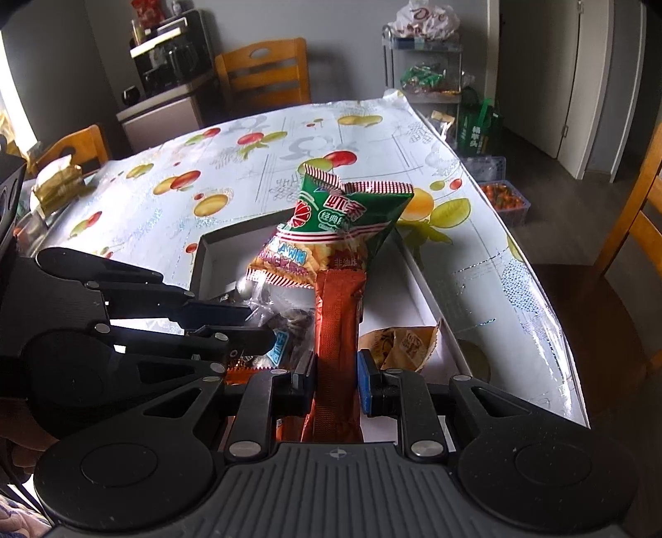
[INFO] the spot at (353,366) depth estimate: 5.5 inches
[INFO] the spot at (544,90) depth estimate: 62.2 inches
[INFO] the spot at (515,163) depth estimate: 69.3 inches
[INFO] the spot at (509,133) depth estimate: 82.6 inches
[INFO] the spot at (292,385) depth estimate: 3.9 inches
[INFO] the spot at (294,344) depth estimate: 8.2 inches
